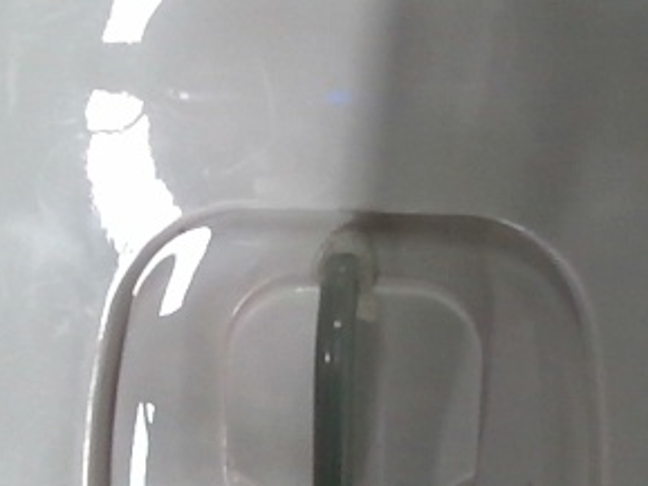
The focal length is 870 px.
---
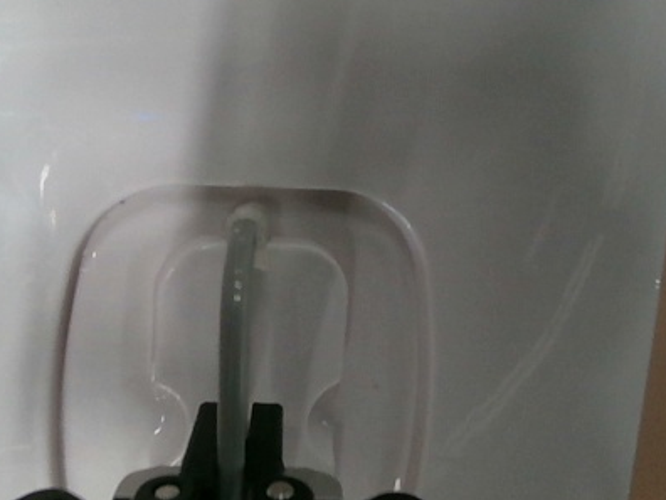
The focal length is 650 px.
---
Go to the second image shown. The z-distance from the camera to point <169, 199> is 18.0 cm.
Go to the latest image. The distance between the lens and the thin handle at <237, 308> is 17.3 cm.
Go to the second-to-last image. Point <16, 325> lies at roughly 22.4 cm from the camera.
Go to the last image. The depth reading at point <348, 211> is 19.5 cm.
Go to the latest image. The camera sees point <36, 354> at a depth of 18.2 cm.
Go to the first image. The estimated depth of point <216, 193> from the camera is 21.3 cm.
